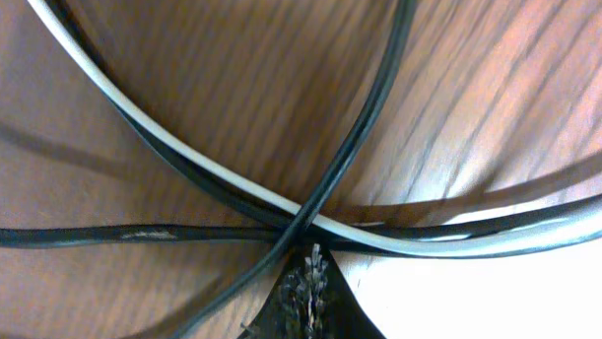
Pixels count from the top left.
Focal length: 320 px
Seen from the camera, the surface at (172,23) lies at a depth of 9.0 cm.
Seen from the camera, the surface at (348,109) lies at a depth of 9.1 cm.
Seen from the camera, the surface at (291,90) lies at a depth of 9.1 cm.
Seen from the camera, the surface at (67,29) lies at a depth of 9.2 cm.
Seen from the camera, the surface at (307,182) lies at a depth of 9.6 cm.
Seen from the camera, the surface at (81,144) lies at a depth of 9.9 cm.
